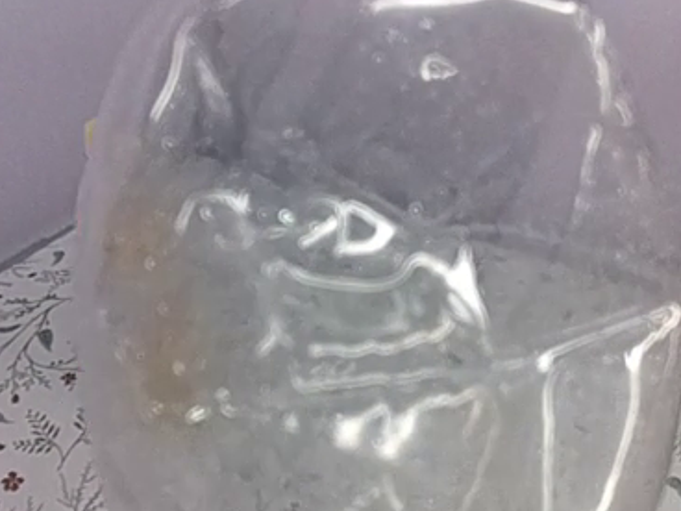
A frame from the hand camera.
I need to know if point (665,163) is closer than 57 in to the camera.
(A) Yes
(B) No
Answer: (A) Yes
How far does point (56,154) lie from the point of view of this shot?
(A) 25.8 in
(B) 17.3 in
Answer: (A) 25.8 in
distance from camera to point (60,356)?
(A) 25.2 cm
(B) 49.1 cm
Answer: (B) 49.1 cm
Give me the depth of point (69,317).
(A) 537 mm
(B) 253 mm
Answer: (A) 537 mm
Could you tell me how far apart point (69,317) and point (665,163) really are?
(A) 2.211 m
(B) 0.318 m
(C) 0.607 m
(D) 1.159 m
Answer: (C) 0.607 m
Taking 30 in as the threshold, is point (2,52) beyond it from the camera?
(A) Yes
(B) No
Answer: (B) No
